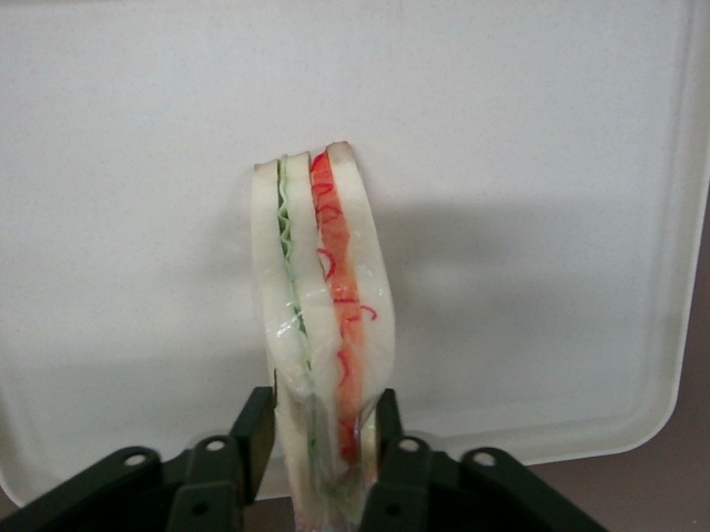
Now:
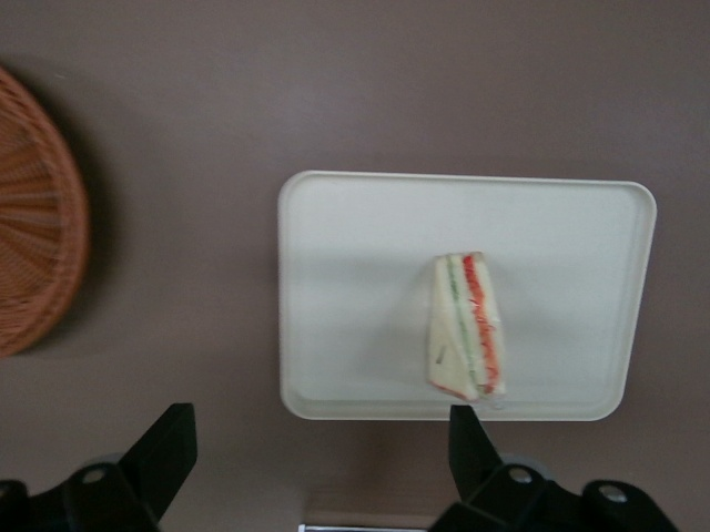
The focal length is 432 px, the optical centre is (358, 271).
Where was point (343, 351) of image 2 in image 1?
[110, 387]
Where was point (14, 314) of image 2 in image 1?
out of view
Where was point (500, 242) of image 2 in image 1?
[391, 115]
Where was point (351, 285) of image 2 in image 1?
[85, 251]
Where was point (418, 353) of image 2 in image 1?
[264, 370]
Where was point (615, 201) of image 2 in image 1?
out of view
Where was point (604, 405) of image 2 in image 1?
[639, 420]
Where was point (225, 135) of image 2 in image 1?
out of view
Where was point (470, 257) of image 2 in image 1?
[326, 159]
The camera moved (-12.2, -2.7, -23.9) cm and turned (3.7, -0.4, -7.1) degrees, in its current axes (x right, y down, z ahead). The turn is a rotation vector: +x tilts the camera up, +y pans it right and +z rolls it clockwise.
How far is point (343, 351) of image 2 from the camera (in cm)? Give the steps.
Match in image 1: (110, 387)
Lens distortion: small
With the camera's turn undone = (110, 387) rotated by (-3.7, 0.4, 7.1) degrees = (95, 385)
Parallax in x = 95 - 343 = -248 px
Pixels from centre = 95 - 358 = -263 px
Depth = (focal length * move right - pixels from centre * move ahead) / parallax = (432 * (-12.2) - (-263) * (-23.9)) / (-248) = (-5270.4 - 6285.7) / (-248) = -11556.1 / (-248) = 46.6 cm
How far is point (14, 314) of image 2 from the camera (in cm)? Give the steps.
Match in image 1: out of view, so can't triangulate
Depth by eye ≈ 41.9 cm
